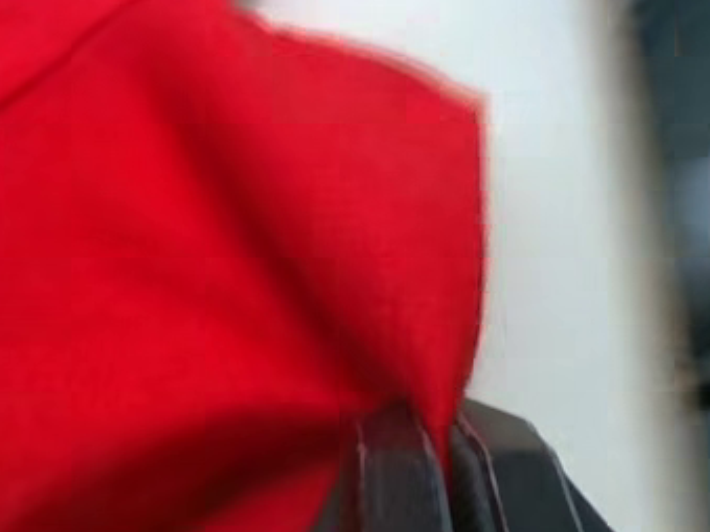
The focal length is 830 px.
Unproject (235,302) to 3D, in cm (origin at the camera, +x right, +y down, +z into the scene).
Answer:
(-1.5, 0.5, 10.6)

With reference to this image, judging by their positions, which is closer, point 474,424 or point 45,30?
point 474,424

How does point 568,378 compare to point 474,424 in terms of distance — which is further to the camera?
point 568,378

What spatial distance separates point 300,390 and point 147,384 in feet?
0.060

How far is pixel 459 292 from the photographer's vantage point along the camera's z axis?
91mm

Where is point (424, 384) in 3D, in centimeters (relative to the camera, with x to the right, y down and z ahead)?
(0.7, 1.2, 8.2)

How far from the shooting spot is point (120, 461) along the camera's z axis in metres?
0.091

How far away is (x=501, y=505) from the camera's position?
0.067m

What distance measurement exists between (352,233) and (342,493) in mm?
33

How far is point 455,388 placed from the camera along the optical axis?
82 mm

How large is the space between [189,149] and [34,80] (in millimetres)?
34

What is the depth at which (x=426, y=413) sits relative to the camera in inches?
3.15

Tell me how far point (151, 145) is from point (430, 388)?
0.064 meters

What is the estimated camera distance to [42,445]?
0.092m

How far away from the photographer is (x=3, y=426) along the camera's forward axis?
94mm

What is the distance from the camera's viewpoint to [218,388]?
0.318ft

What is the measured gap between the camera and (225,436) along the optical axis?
9.5 cm

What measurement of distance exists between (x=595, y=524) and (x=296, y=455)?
4.2cm

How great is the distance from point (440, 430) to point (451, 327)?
0.012 meters

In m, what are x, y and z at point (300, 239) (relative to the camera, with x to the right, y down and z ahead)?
(-0.006, -0.003, 0.099)
